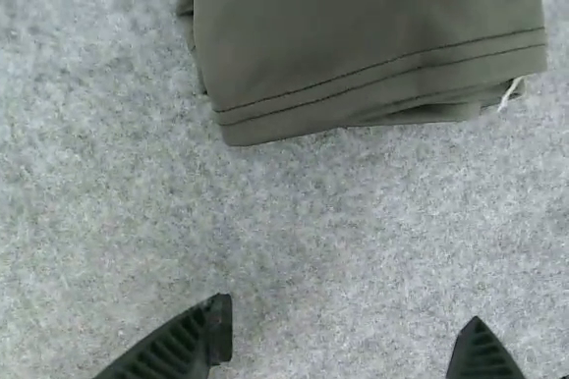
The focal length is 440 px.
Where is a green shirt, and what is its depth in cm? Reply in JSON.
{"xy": [362, 55], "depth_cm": 19.1}
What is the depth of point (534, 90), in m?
0.223
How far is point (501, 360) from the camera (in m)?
0.099
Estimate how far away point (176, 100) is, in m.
0.219
